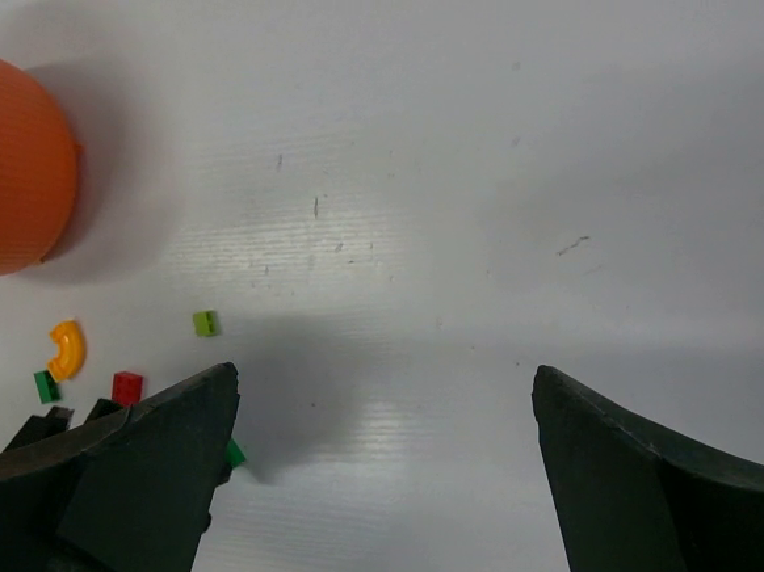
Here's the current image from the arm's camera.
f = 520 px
Q: Which side of the green lego @ 47,390, right or left, should a spoon go if it must sit between the green lego @ 47,390 and the green brick @ 238,459 in the picture?
A: right
Q: If the green brick @ 238,459 were moved to the other side of the green lego @ 47,390, which way would it travel in the picture, right or left?
A: left
Q: If this photo were placed immediately to the right of another photo, would the round orange plastic bowl @ 25,173 be closer to the join than to this photo's outer edge?
A: yes
Q: A vertical line starts at the photo's centre and slides sideways. To reach a side edge without ever crossing the round orange plastic bowl @ 25,173, which way should it slide, left or right?
A: right
